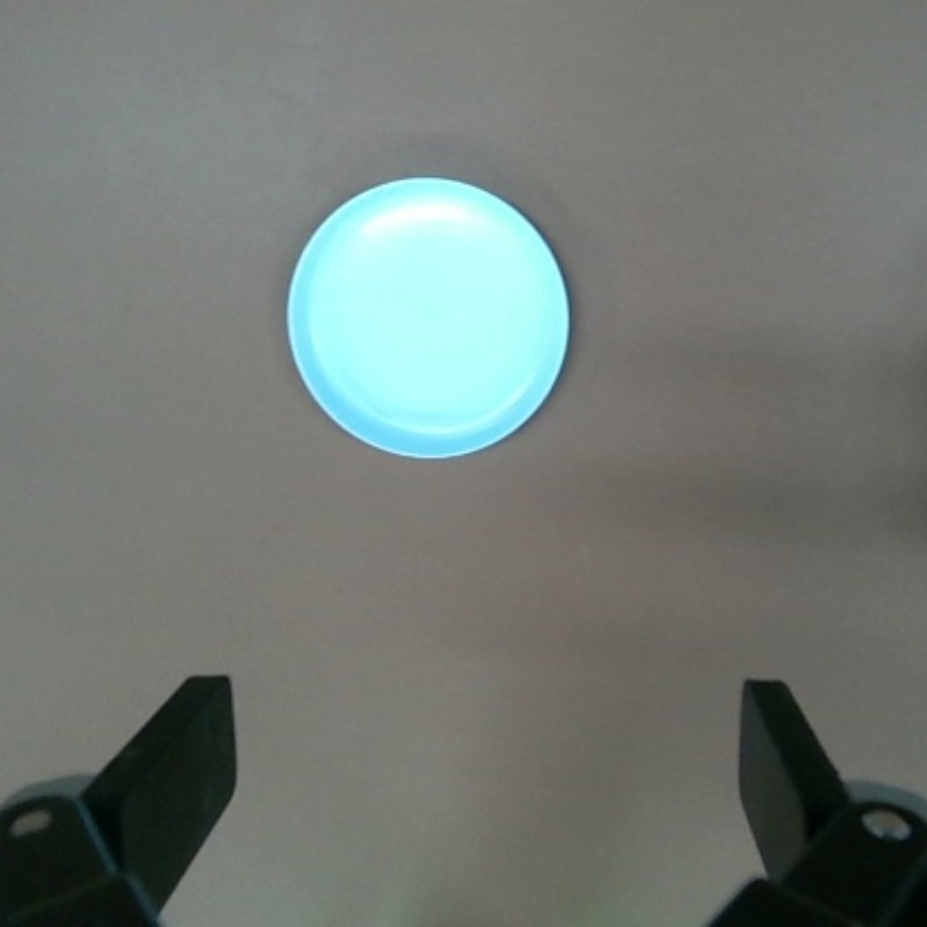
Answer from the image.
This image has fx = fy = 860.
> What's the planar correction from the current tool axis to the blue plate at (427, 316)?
left: 2.6 inches and up: 3.3 inches
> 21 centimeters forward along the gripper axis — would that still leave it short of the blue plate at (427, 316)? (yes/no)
yes
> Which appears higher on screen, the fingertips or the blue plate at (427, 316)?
the blue plate at (427, 316)
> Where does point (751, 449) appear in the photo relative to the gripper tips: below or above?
above
